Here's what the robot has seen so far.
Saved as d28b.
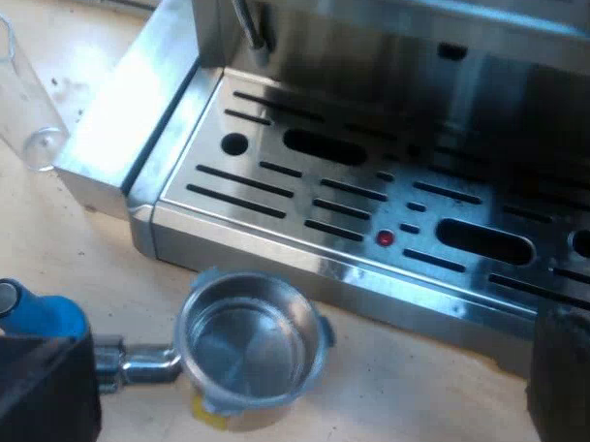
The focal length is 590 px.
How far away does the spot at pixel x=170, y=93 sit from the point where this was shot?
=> 41.3 cm.
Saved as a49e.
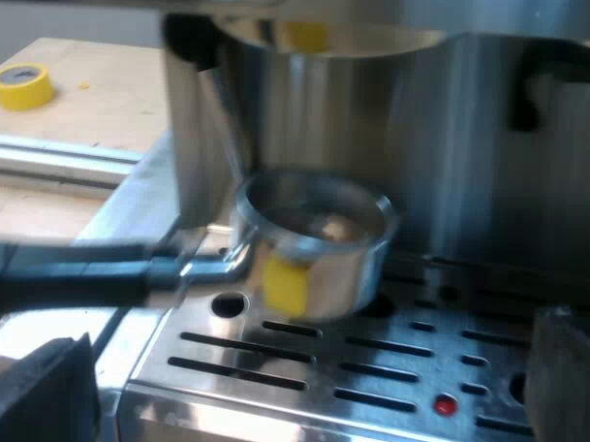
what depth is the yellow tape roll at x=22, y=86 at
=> 56.8 cm.
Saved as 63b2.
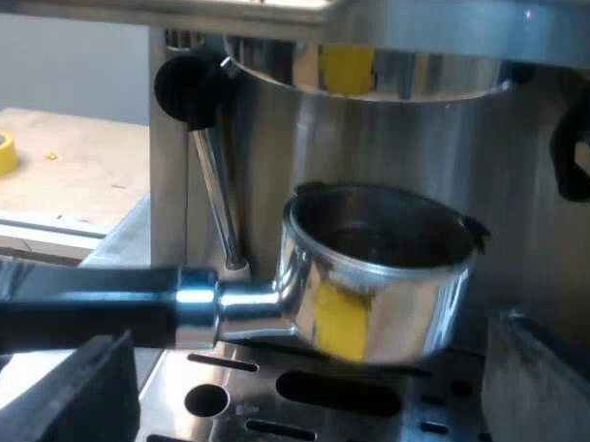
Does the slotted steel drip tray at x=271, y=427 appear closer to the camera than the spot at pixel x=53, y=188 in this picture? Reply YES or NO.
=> YES.
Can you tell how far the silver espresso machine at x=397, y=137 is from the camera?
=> 25.5 cm.
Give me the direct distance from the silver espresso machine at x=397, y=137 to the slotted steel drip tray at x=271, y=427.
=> 13.4 cm.
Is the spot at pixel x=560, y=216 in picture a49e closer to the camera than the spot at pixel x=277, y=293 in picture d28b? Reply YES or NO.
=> NO.
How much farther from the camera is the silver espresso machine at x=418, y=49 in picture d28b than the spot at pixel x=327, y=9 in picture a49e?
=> 19.9 cm.
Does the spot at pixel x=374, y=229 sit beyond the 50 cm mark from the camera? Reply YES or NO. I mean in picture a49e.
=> NO.
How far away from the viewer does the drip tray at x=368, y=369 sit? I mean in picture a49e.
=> 27.4 cm.
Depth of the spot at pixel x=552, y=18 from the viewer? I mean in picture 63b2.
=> 11.7 cm.
